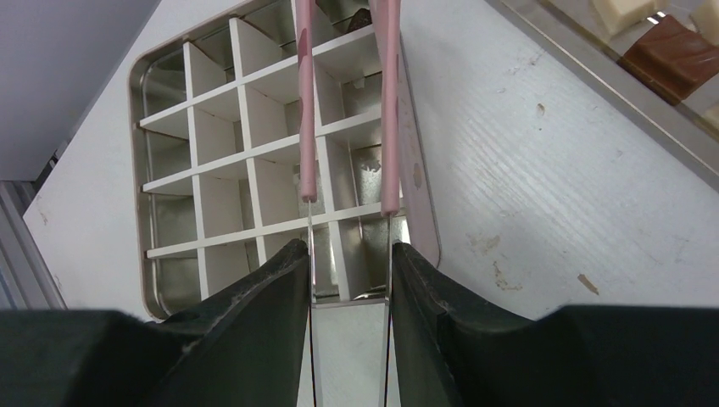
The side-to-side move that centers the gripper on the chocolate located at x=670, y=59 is 15.0 centimeters right.
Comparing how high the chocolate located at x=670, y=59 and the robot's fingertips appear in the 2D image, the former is higher.
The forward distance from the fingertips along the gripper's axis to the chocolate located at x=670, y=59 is 7.8 centimeters.
